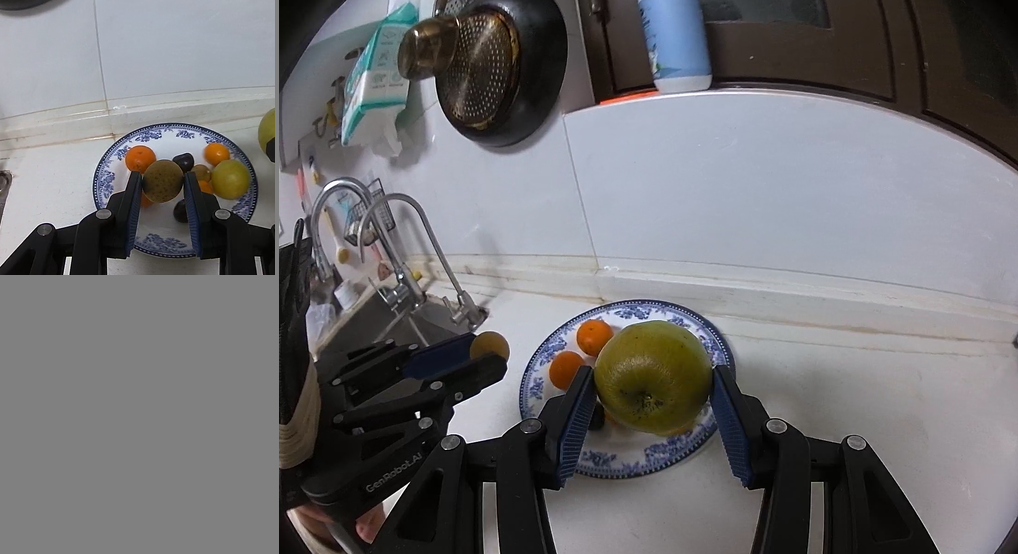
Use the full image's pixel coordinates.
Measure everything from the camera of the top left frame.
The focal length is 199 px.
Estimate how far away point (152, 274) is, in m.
0.16
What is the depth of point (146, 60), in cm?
28.0
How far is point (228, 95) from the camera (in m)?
0.35
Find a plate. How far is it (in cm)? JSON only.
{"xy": [113, 166], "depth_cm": 26.6}
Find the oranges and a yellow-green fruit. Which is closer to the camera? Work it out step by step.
Oranges: at (140, 158), depth: about 24.9 cm
Yellow-green fruit: at (230, 179), depth: about 20.8 cm
Comparison: 20.8 < 24.9
Closer: yellow-green fruit
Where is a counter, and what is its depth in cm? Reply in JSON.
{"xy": [52, 175], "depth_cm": 25.9}
